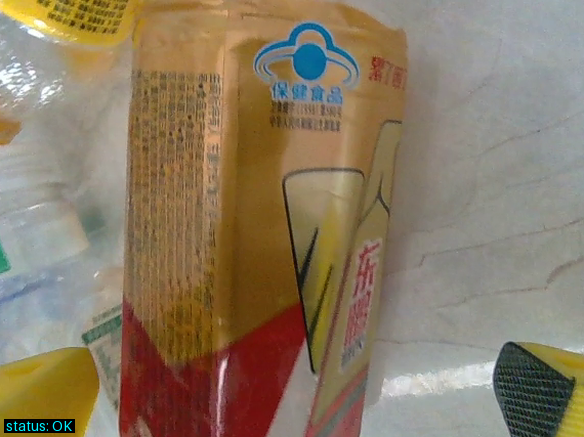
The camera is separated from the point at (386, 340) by 14 centimeters.
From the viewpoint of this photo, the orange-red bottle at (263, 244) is 8 centimeters away.
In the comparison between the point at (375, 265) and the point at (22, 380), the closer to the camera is the point at (22, 380).
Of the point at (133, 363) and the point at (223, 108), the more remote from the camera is the point at (133, 363).
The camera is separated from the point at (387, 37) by 8 centimeters.
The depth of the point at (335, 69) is 7 centimeters.
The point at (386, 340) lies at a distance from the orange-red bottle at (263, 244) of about 8 centimeters.
